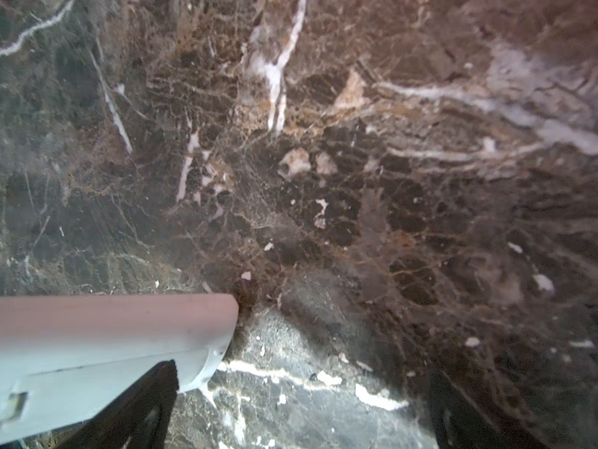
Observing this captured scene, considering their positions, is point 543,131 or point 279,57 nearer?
point 543,131

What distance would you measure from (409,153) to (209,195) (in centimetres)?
10.3

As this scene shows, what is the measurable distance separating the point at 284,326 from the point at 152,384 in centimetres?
5.9

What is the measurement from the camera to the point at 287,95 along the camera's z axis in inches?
4.74

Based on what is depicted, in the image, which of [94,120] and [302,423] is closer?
[302,423]

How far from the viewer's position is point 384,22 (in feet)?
0.33

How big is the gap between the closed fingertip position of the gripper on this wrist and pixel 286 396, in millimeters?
40

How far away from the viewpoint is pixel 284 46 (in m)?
0.12

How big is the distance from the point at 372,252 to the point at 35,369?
0.12 meters

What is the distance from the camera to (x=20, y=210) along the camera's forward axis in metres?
0.24

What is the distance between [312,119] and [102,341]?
112 millimetres

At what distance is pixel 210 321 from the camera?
0.11 metres

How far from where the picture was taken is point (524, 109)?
8.3 cm

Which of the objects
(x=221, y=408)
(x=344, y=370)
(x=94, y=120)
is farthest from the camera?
(x=94, y=120)

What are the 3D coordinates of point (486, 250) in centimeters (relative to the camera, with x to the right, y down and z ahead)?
(6.6, 0.9, 8.8)

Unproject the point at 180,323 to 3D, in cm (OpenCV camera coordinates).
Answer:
(-4.8, 3.8, 10.1)

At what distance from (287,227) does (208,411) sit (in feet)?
0.37

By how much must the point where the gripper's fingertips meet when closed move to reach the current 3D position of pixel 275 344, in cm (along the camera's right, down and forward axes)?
(-1.1, 0.3, 3.2)

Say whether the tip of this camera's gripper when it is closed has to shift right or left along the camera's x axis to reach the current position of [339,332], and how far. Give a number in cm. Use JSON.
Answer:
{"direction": "right", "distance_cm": 1.8}

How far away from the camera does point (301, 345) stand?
0.389 feet

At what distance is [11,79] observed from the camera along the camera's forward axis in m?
0.24

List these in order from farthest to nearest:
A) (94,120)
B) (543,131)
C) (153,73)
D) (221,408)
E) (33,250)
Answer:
(33,250) > (94,120) > (153,73) > (221,408) > (543,131)

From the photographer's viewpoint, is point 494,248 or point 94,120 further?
point 94,120

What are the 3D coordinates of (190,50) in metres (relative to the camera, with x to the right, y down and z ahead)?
(-0.062, -0.093, 0.147)

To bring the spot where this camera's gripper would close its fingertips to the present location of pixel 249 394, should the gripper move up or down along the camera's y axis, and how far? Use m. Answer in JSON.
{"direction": "down", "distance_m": 0.031}

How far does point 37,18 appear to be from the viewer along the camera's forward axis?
0.727 ft

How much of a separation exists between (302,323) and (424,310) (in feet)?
0.17
